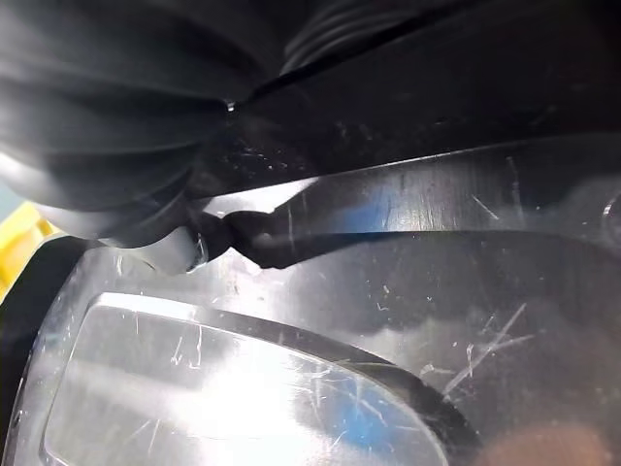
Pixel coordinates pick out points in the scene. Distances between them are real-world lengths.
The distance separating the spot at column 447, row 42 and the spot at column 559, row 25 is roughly 1 inch.
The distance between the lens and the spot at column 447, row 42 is 3 inches.
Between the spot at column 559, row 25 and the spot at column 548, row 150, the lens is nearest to the spot at column 559, row 25.
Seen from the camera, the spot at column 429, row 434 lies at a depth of 4 inches.
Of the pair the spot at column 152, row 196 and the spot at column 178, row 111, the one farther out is the spot at column 152, row 196.
